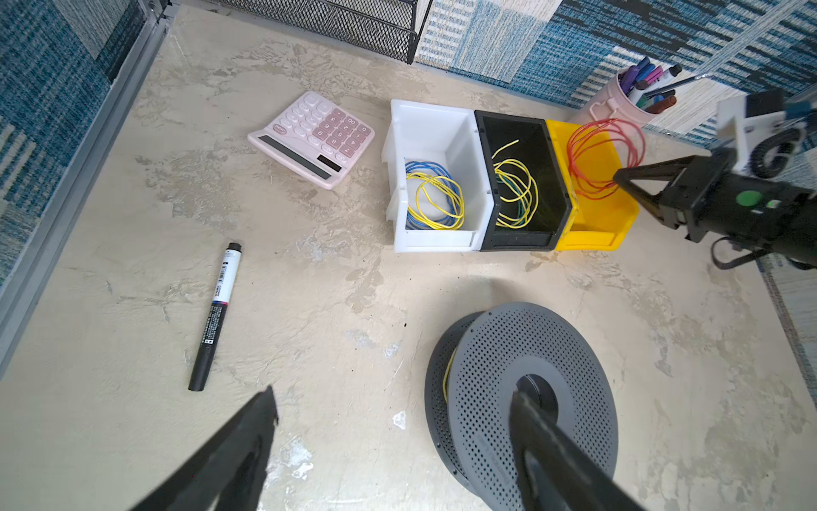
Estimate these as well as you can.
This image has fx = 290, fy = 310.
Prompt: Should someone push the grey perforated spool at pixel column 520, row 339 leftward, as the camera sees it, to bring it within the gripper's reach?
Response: Yes

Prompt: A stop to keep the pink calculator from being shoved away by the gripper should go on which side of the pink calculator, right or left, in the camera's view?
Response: Left

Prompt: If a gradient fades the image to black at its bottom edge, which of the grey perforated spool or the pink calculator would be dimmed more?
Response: The grey perforated spool

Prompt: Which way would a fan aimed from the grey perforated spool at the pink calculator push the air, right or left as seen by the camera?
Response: Left

